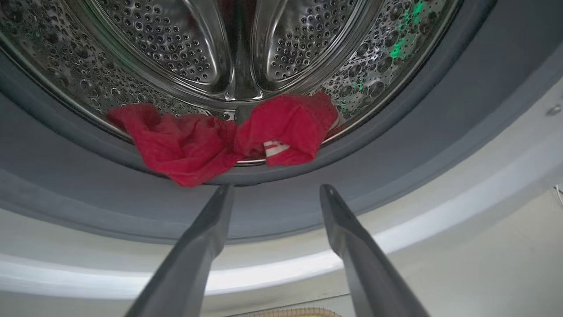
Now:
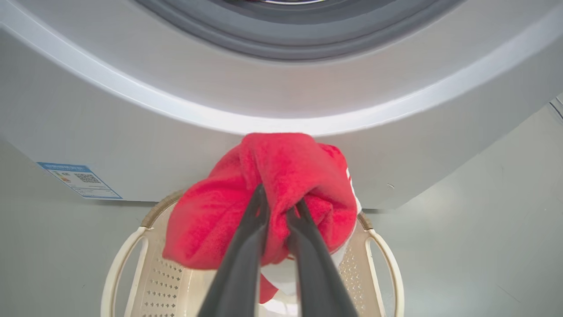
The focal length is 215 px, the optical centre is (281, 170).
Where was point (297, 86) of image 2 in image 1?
[254, 247]
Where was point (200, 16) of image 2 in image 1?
[129, 230]
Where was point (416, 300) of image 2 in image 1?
out of view
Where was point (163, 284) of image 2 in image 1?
out of view
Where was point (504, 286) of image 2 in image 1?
out of view
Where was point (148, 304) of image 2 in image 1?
out of view
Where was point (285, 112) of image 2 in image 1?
[245, 265]
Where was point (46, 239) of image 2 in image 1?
out of view
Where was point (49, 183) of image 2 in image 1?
out of view
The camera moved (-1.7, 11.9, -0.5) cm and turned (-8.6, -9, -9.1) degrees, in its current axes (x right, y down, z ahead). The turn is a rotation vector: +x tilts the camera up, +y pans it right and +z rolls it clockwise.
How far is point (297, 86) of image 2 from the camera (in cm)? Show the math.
Match in image 1: (254, 247)
Lens distortion: small
With the camera's turn undone = (254, 247) rotated by (8.6, 9, 9.1) degrees = (279, 209)
Shift in y = 209 - 86 = 123 px
Pixels from centre = 209 - 170 = 39 px
Depth = (focal length * move down - pixels from centre * move ahead) / shift = (215 * 11.9 - 39 * (-0.5)) / 123 = (2558.5 - (-19.5)) / 123 = 2578 / 123 = 21.0 cm
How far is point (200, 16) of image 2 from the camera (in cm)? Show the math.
Match in image 1: (129, 230)
Lens distortion: small
With the camera's turn undone = (129, 230) rotated by (8.6, 9, 9.1) degrees = (173, 173)
Shift in y = 173 - 16 = 157 px
Pixels from centre = 173 - 170 = 3 px
Depth = (focal length * move down - pixels from centre * move ahead) / shift = (215 * 11.9 - 3 * (-0.5)) / 157 = (2558.5 - (-1.5)) / 157 = 2560 / 157 = 16.3 cm
